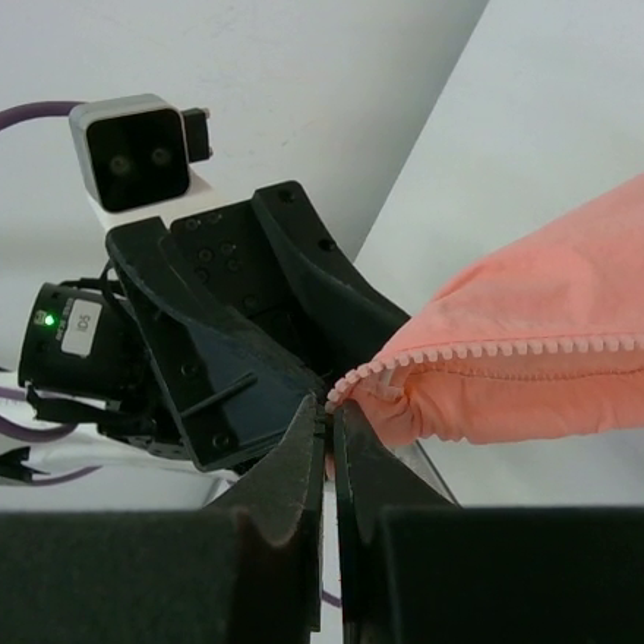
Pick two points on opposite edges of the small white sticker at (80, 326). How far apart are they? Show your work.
True size ≈ 2.7 cm
Endpoints: (74, 353), (87, 301)
Size in pixels = √((87 - 74)² + (353 - 301)²) = 54 px
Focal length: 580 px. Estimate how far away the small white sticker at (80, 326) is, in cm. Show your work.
Depth = focal length · true size / size in pixels = 580 · 2.7 / 54 = 29.0 cm
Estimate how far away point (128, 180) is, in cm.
24.6
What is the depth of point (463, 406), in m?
0.18
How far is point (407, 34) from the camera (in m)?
0.72
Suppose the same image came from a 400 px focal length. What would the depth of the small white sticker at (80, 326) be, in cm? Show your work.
Depth = focal length · true size / size in pixels = 400 · 2.7 / 54 = 20.0 cm
